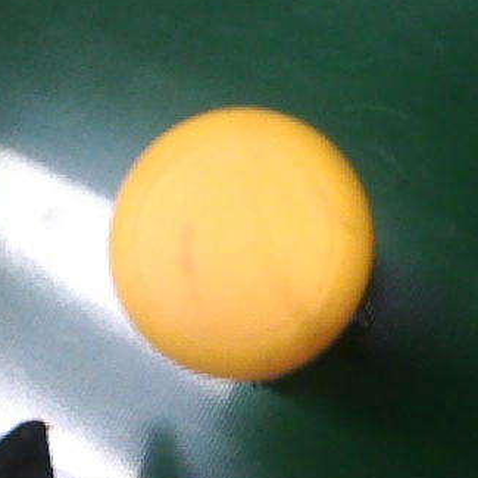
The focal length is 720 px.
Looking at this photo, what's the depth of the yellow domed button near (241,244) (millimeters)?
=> 104 millimeters
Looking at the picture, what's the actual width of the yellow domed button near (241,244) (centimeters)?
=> 4.0 centimeters
